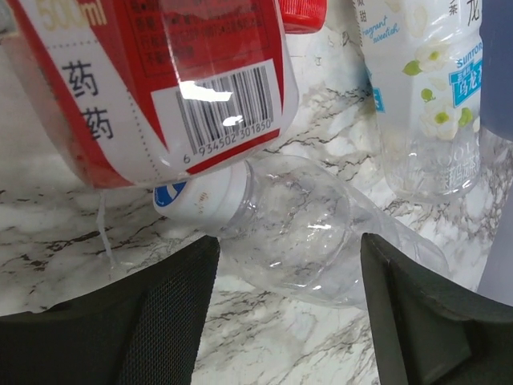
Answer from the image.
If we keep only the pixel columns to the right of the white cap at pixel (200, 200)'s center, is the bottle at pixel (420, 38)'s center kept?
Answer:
Yes.
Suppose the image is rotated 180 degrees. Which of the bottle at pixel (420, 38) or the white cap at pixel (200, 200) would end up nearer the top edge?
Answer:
The white cap.
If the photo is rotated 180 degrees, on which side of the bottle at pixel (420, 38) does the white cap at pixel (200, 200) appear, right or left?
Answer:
Right.
